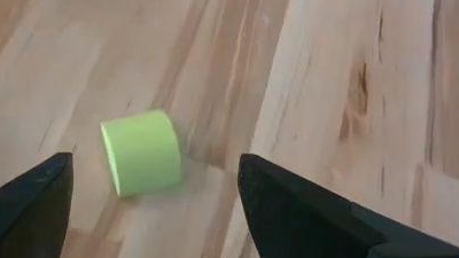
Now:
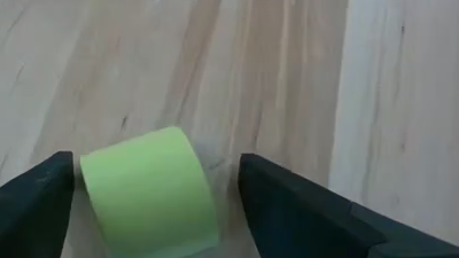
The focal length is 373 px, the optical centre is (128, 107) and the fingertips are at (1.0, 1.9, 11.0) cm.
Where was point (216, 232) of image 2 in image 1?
[179, 176]
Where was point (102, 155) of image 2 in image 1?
[115, 124]
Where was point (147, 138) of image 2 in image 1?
[143, 116]
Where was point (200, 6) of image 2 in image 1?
[184, 31]
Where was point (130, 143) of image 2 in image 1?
[132, 119]
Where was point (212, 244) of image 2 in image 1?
[177, 182]
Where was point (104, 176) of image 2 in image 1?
[118, 135]
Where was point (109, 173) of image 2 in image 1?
[121, 134]
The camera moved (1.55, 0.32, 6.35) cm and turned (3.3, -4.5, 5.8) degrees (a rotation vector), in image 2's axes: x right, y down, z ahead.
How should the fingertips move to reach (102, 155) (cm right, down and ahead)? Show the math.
In image 1: (115, 124)
Lens distortion: small
With the camera's turn undone = (115, 124) rotated by (-3.3, 4.5, -5.8) degrees = (147, 145)
Shift in x = 147 - 102 = 45 px
Pixels from centre = 147 - 128 = 19 px
Depth = (focal length * move right - pixels from centre * move ahead) / shift = (373 * 1.55 - 19 * 6.35) / 45 = (578.15 - 120.65) / 45 = 457.5 / 45 = 10.2 cm
Right of the camera = (x - centre x) * depth / focal length = (102 - 128) * 10.2 / 373 = -0.7 cm
Down from the camera = (y - centre y) * depth / focal length = (155 - 107) * 10.2 / 373 = 1.3 cm
From the fingertips = (right, down, depth) - fingertips = (-0.7, 1.3, 10.2) - (1.0, 1.9, 11.0) = (-1.7, -0.6, -0.8) cm
Between the fingers? yes
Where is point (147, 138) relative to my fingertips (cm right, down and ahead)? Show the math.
In image 1: (143, 116)
Lens distortion: small
With the camera's turn undone = (143, 116) rotated by (-3.3, 4.5, -5.8) degrees = (174, 135)
Shift in x = 174 - 147 = 27 px
Pixels from centre = 174 - 128 = 46 px
Depth = (focal length * move right - pixels from centre * move ahead) / shift = (373 * 1.55 - 46 * 6.35) / 27 = (578.15 - 292.1) / 27 = 286.05 / 27 = 10.6 cm
Right of the camera = (x - centre x) * depth / focal length = (147 - 128) * 10.6 / 373 = 0.5 cm
Down from the camera = (y - centre y) * depth / focal length = (138 - 107) * 10.6 / 373 = 0.9 cm
From the fingertips = (right, down, depth) - fingertips = (0.5, 0.9, 10.6) - (1.0, 1.9, 11.0) = (-0.5, -1.0, -0.4) cm
Between the fingers? maybe
